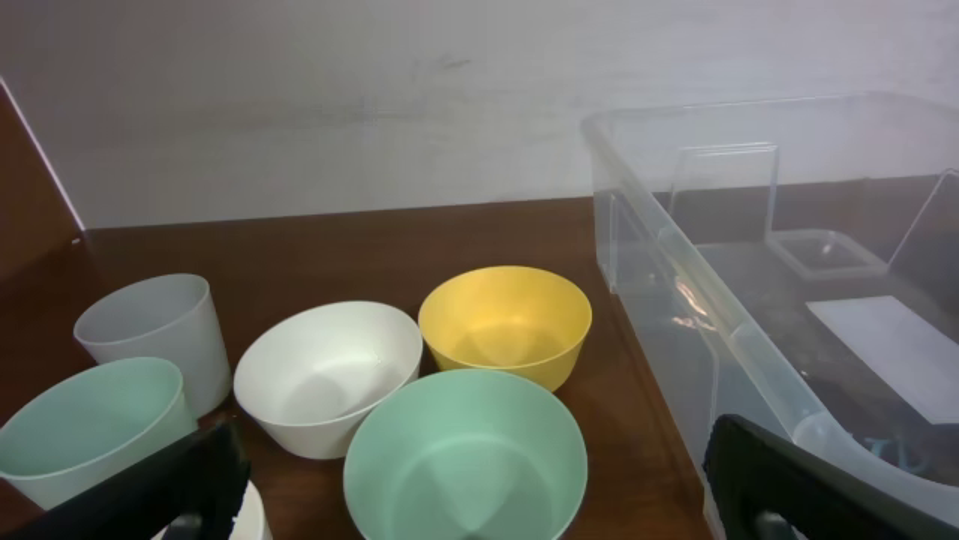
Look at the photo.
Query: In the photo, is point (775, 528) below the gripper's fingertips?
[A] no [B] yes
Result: B
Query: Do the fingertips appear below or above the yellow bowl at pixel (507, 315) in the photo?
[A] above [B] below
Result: B
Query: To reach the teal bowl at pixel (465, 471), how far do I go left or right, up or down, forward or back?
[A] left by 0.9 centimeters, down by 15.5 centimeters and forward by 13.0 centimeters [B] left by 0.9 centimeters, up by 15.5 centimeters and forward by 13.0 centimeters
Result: A
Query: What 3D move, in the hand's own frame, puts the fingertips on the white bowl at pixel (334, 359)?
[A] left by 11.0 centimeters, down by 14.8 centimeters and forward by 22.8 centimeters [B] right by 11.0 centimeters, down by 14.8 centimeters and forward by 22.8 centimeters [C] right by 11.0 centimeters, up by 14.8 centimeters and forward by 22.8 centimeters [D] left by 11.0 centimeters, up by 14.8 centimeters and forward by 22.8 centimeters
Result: A
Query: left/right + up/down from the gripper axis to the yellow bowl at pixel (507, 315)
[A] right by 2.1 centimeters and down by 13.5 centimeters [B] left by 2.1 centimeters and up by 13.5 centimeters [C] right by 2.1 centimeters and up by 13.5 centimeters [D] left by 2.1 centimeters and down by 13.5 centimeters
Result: A
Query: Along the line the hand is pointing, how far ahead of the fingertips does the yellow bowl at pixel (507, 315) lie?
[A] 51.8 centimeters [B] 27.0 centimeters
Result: B
